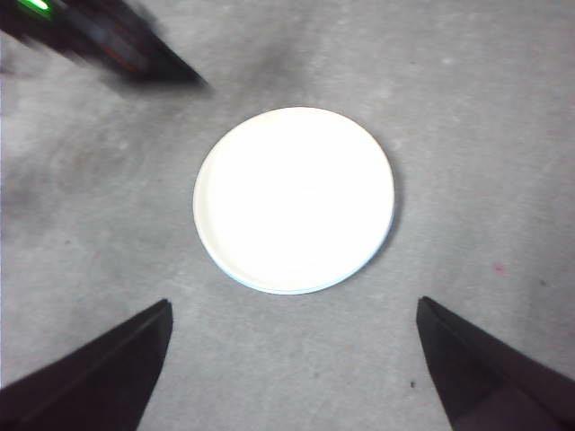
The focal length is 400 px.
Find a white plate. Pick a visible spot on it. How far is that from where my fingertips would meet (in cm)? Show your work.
Where the fingertips would meet: pixel (297, 311), depth ≈ 12.3 cm
White plate: pixel (294, 188), depth ≈ 44.9 cm
Ahead = object depth - fingertip depth = 44.9 - 12.3 = 32.6 cm
Right of the fingertips ≈ -0.1 cm
Down from the fingertips ≈ -5.9 cm
Distance = √(ahead² + right² + down²) = √(32.6² + (-0.1)² + (-5.9)²) = 33.1 cm
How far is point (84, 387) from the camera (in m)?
0.080
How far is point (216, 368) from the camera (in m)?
0.375
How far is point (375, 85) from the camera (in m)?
0.504
